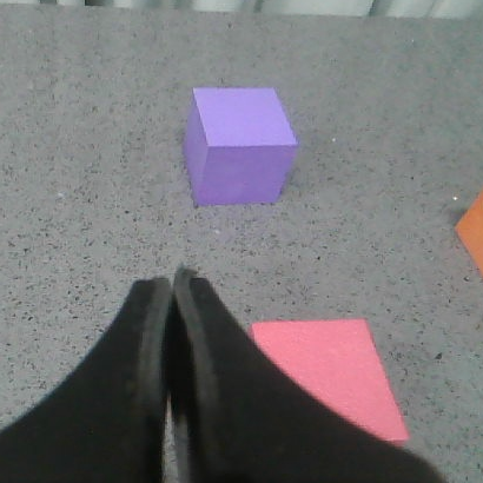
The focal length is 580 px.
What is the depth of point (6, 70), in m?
0.496
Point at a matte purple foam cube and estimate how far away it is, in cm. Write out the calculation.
Location: (240, 141)
Edge pixels: (240, 88), (240, 203)
Apparent size = 203 - 88 = 115 px
True size ≈ 8.1 cm
Depth = focal length * true size / apparent size = 580 * 8.1 / 115 = 40.9 cm
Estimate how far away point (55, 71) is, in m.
0.502
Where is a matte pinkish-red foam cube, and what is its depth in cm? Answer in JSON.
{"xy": [329, 356], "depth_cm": 27.6}
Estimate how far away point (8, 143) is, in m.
0.437
